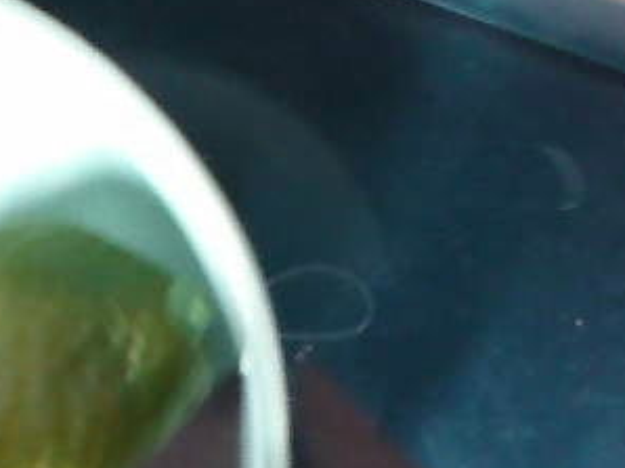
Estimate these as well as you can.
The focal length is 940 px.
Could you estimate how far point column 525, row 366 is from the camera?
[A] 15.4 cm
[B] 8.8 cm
[A] 15.4 cm
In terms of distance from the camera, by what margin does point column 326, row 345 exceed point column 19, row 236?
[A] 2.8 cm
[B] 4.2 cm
[A] 2.8 cm
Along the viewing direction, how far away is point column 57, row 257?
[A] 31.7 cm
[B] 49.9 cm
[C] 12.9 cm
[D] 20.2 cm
[C] 12.9 cm
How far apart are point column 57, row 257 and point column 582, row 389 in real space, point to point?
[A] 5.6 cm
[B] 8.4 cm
[B] 8.4 cm
